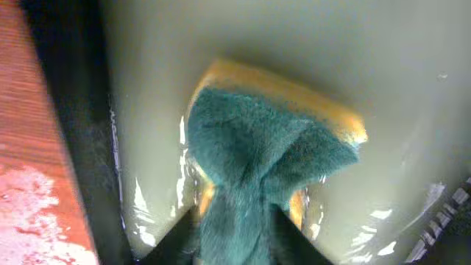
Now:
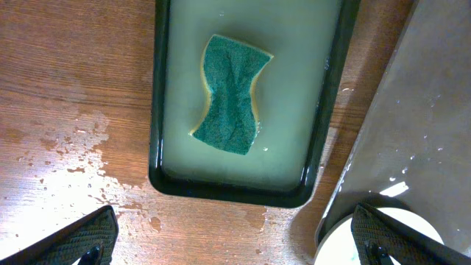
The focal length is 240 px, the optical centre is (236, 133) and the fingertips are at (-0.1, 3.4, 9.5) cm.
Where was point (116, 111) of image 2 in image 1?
[59, 170]
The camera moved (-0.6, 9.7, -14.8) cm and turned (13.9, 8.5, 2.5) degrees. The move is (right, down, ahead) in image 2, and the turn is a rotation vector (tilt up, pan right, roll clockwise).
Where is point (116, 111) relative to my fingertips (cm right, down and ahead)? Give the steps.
Same point in image 1: (59, 170)
Lens distortion: small
Without the rotation = (59, 170) rotated by (-13.9, -8.5, -2.5) degrees = (-18, 254)
Parallax in y = 254 − 111 = 143 px
Pixels from centre = 254 − 133 = 121 px
Depth = (focal length × move down − pixels from centre × move ahead) / parallax = (240 × 9.7 − 121 × (-14.8)) / 143 = (2328 − (-1790.8)) / 143 = 4118.8 / 143 = 28.8 cm
Right of the camera = (x − centre x) × depth / focal length = (116 − 236) × 28.8 / 240 = -14.4 cm
Down from the camera = (y − centre y) × depth / focal length = (111 − 133) × 28.8 / 240 = -2.6 cm
Offset = (right, down, depth) − fingertips = (-14.4, -2.6, 28.8) − (-0.1, 3.4, 9.5) = (-14.3, -6.0, 19.3) cm
Between the fingers? no
